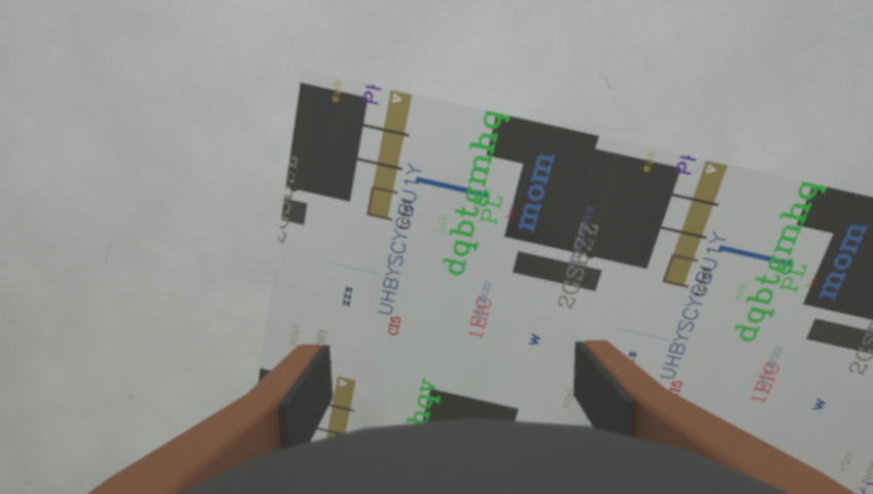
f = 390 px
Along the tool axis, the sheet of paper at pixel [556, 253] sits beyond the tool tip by 39 mm.
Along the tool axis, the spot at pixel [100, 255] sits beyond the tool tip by 46 mm.
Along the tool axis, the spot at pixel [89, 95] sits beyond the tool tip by 43 mm.
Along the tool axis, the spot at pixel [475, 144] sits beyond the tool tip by 39 mm.
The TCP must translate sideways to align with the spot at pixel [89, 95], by 140 mm to the left.
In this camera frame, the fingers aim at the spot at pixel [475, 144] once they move up.
